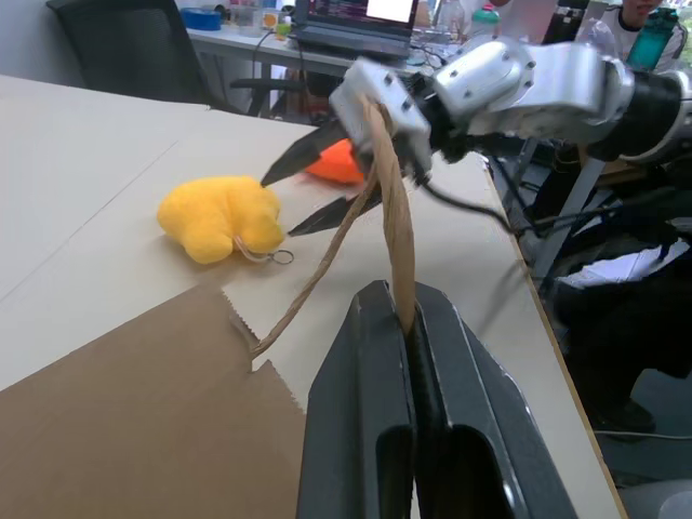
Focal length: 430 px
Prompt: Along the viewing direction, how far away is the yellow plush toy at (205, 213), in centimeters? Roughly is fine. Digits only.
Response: 35

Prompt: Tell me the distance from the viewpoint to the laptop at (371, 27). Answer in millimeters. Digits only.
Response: 1106

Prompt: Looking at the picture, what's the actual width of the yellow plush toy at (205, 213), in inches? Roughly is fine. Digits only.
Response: 4

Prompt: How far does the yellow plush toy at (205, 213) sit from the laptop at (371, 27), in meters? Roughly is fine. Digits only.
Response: 0.97

